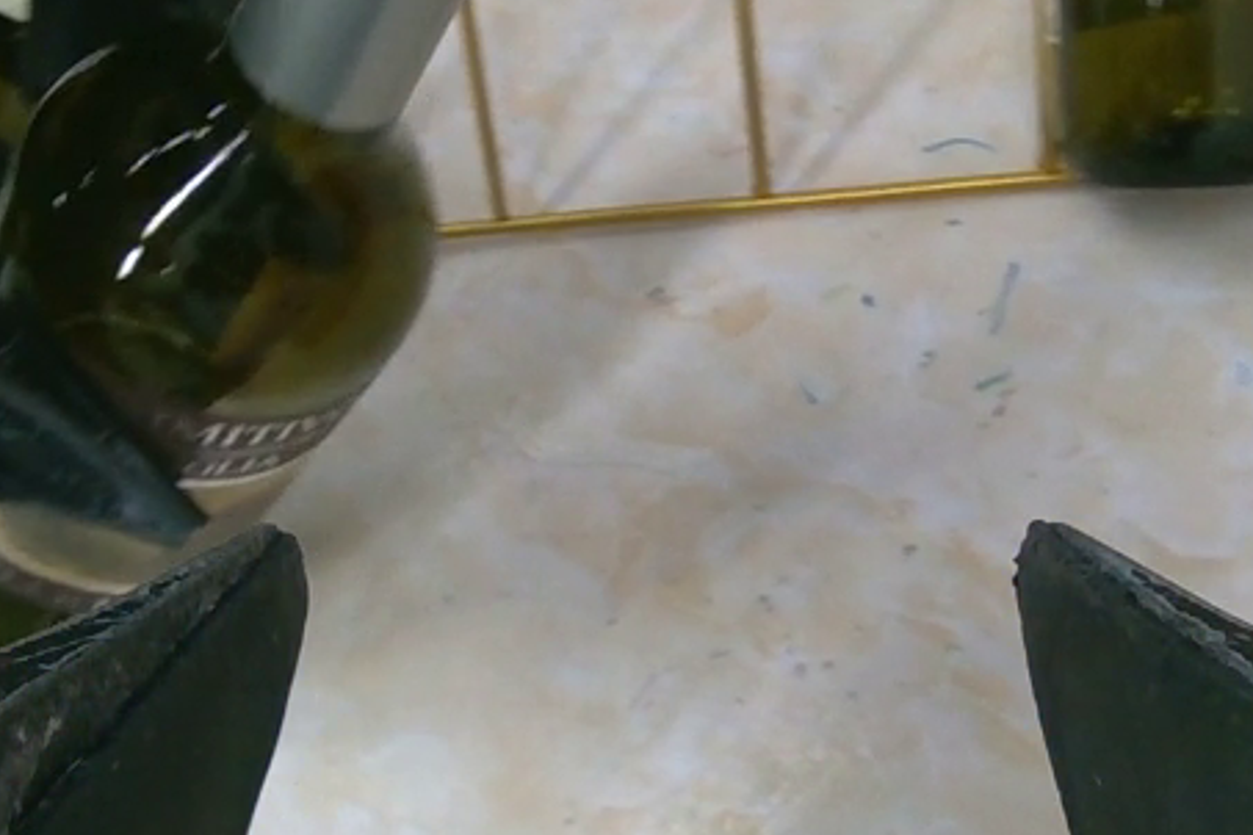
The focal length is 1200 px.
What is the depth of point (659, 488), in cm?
34.5
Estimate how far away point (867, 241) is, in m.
0.361
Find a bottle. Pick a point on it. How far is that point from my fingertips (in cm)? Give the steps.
Where the fingertips would meet: at (660, 555), depth: about 14.9 cm
Bottle: at (214, 222), depth: about 18.8 cm
Forward = object depth - fingertip depth = 18.8 - 14.9 = 3.9 cm
Right of the fingertips: about -7.2 cm
Down from the fingertips: about -4.7 cm
Distance = sqrt(forward^2 + right^2 + down^2) = sqrt(3.9^2 + (-7.2)^2 + (-4.7)^2) = 9.4 cm
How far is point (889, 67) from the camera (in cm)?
38.5
